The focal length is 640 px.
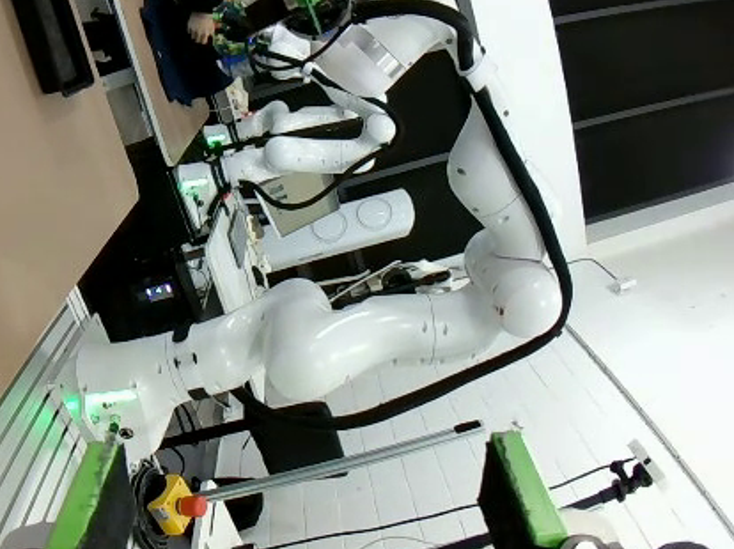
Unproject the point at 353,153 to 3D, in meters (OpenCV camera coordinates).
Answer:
(-0.042, -0.409, 2.138)

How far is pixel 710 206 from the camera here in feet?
17.714

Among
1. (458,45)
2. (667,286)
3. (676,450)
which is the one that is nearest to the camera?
(458,45)

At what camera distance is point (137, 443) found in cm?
90.5

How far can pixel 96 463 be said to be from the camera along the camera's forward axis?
12.6 centimetres

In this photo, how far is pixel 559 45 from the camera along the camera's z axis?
4.787 metres

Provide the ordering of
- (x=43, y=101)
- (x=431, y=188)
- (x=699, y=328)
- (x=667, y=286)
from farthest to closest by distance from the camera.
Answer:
1. (x=431, y=188)
2. (x=667, y=286)
3. (x=699, y=328)
4. (x=43, y=101)

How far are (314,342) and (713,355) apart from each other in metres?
3.598

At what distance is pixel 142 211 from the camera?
73.42 inches

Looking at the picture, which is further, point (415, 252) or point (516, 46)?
point (415, 252)

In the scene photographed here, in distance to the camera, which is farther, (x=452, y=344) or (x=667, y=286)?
(x=667, y=286)

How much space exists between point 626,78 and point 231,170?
421.4 centimetres

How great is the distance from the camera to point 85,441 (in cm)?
82.1

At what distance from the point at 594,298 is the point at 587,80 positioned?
1.806 m

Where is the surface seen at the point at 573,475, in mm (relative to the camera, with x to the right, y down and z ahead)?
(1096, 1047, 3146)

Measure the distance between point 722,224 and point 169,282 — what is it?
186.01 inches

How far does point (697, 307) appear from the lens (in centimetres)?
411.4

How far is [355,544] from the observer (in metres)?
3.182

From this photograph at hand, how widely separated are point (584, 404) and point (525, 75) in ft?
8.200

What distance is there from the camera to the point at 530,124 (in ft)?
15.693

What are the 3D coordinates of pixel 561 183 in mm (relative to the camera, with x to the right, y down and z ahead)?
(1573, -729, 4993)

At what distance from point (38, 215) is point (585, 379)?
3.692 m

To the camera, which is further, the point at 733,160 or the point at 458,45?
the point at 733,160
